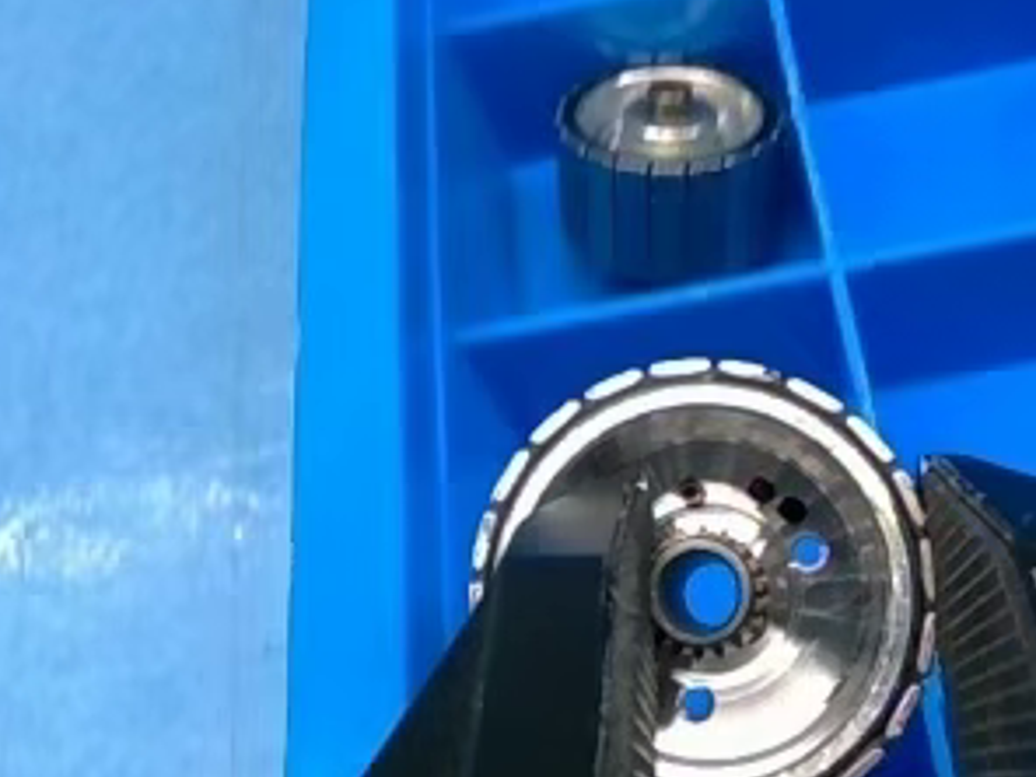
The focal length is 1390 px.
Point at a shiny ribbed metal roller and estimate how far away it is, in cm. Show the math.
Position in the image: (785, 523)
Opposite edges: (577, 401), (877, 757)
Size in the image = sqrt((877 - 577)^2 + (757 - 401)^2) = 466 px
Real size: about 3.8 cm
Depth = focal length * real size / size in the image = 1390 * 3.8 / 466 = 11.3 cm
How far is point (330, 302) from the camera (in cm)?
16.6
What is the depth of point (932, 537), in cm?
10.8
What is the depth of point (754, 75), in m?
0.21
